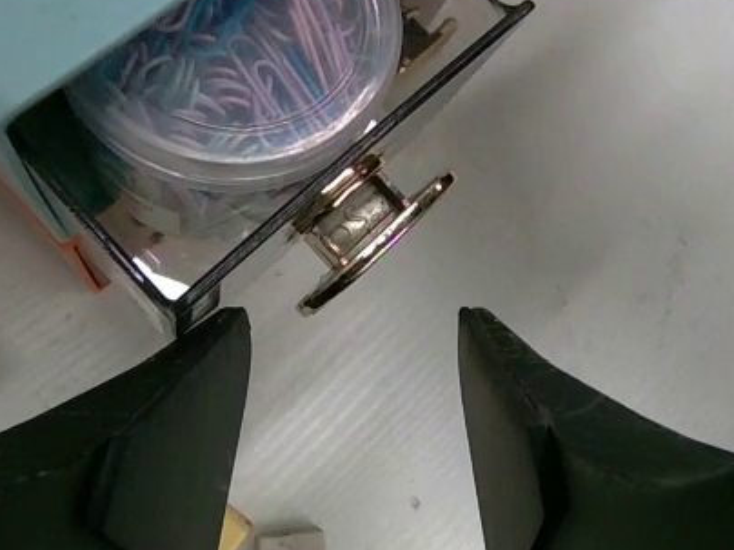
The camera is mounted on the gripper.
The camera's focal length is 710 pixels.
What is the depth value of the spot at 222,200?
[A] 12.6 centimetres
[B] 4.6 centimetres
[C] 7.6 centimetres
A
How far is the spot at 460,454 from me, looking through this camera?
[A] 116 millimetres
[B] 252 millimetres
B
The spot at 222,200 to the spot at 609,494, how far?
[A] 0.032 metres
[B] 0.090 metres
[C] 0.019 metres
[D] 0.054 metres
B
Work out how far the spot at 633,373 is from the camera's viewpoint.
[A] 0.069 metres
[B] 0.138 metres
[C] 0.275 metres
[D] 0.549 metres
C
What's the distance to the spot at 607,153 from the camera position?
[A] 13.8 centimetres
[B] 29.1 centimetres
B
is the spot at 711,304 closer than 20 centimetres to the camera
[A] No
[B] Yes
A
